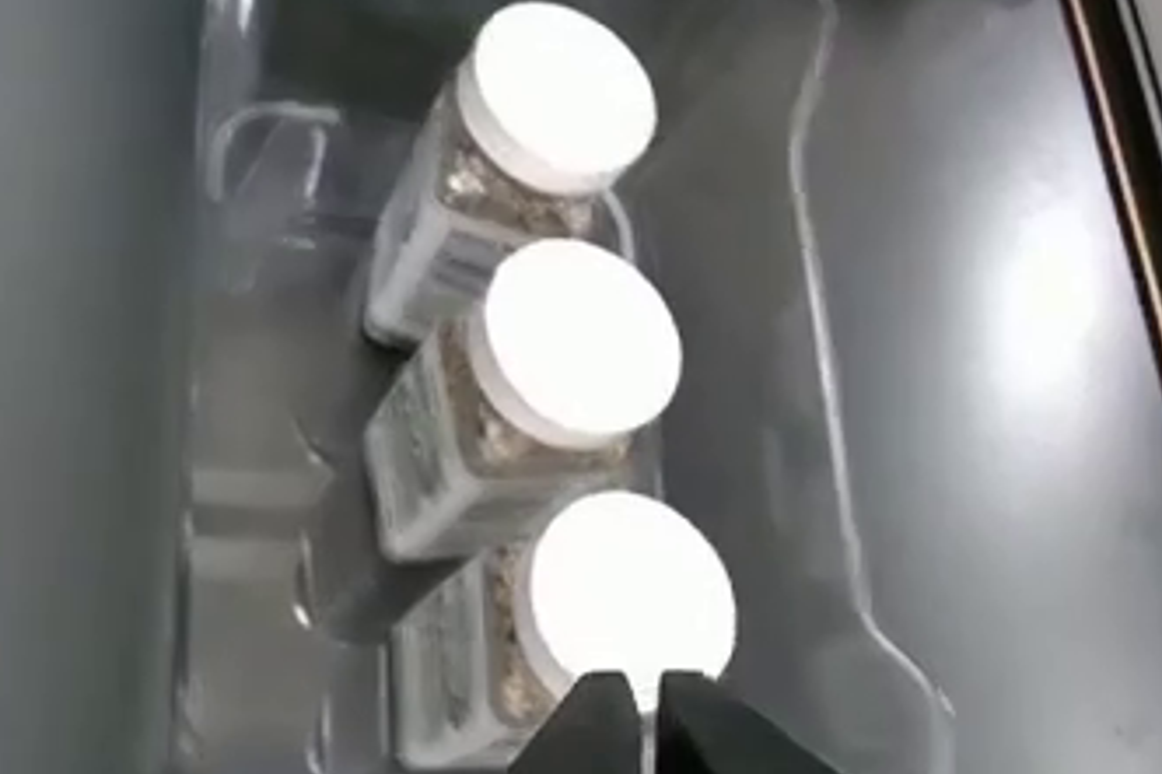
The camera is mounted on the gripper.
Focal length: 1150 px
Check whether the width of the white lid near (551,82) is under 63 mm. Yep
How far is it from the white-lidded jar near (530,390) over to the white lid near (551,82)? 82 mm
